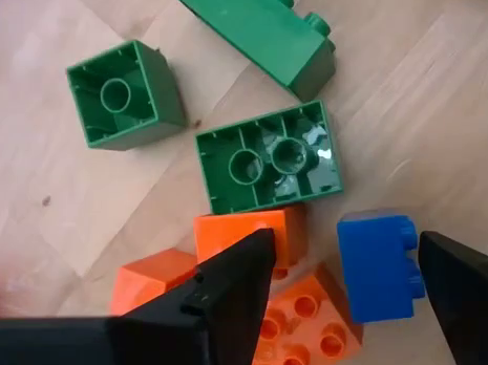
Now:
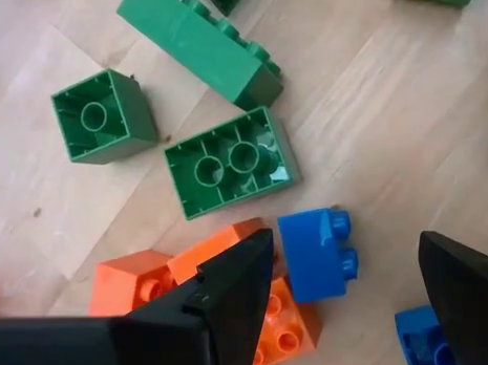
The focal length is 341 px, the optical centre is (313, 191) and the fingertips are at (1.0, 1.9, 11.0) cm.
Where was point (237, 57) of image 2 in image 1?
[295, 30]
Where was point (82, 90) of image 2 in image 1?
[102, 64]
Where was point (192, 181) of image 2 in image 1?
[225, 176]
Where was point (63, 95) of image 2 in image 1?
[80, 70]
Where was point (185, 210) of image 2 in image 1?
[213, 208]
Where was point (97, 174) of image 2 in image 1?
[116, 160]
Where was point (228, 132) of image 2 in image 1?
[272, 124]
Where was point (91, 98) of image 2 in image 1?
[113, 73]
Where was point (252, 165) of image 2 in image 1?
[297, 165]
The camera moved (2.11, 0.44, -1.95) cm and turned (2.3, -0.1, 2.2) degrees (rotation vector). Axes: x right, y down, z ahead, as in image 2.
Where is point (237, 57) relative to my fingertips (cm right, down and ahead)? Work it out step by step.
Same point in image 1: (295, 30)
Lens distortion: small
Corrected for the turn = (295, 30) rotated by (-2.3, 0.1, -2.2) degrees = (290, 47)
Disparity in x = 290 − 237 = 53 px
Pixels from centre = 290 − 313 = -23 px
Depth = (focal length × move right − pixels from centre × move ahead) / disparity = (341 × 2.11 − (-23) × (-1.95)) / 53 = (719.51 − 44.85) / 53 = 674.66 / 53 = 12.7 cm
Right of the camera = (x − centre x) × depth / focal length = (237 − 313) × 12.7 / 341 = -2.8 cm
Down from the camera = (y − centre y) × depth / focal length = (57 − 191) × 12.7 / 341 = -5.0 cm
From the fingertips = (right, down, depth) − fingertips = (-2.8, -5.0, 12.7) − (1.0, 1.9, 11.0) = (-3.8, -6.9, 1.7) cm
Between the fingers? no
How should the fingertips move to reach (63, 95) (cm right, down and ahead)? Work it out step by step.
Same point in image 1: (80, 70)
Lens distortion: small
Corrected for the turn = (80, 70) rotated by (-2.3, 0.1, -2.2) degrees = (80, 94)
Disparity in x = 80 − 63 = 17 px
Pixels from centre = 80 − 313 = -233 px
Depth = (focal length × move right − pixels from centre × move ahead) / disparity = (341 × 2.11 − (-233) × (-1.95)) / 17 = (719.51 − 454.35) / 17 = 265.16 / 17 = 15.6 cm
Right of the camera ≈ -11.6 cm
Down from the camera ≈ -4.4 cm
From the fingertips = (right, down, depth) − fingertips = (-11.6, -4.4, 15.6) − (1.0, 1.9, 11.0) = (-12.6, -6.3, 4.6) cm
Between the fingers? no
